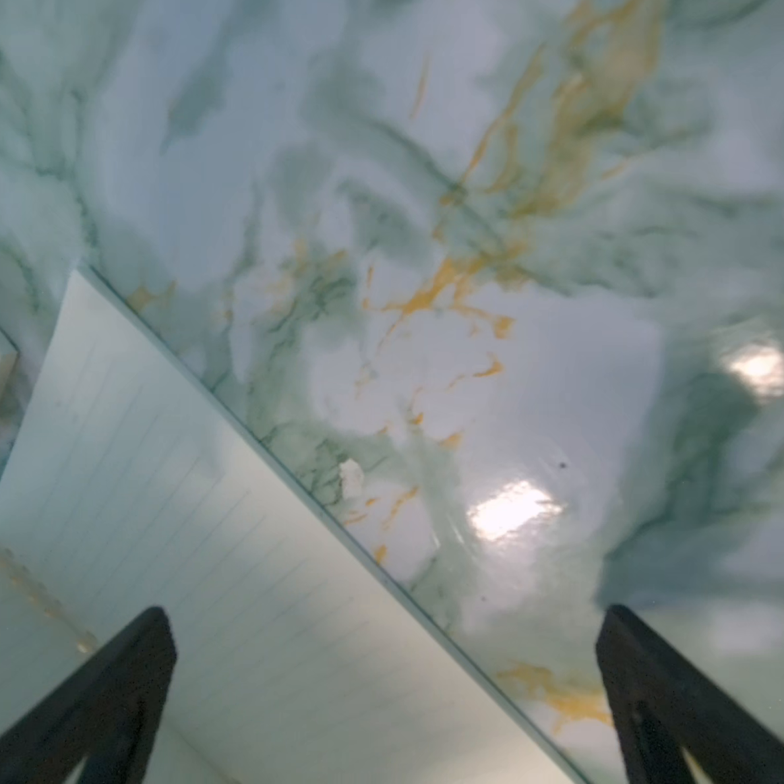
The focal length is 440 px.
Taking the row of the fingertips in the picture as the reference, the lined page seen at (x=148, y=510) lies above it.
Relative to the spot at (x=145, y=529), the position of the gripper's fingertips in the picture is lower.
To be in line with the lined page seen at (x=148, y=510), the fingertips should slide 0.070 m to the left.
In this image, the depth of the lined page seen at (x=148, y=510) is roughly 0.139 m.
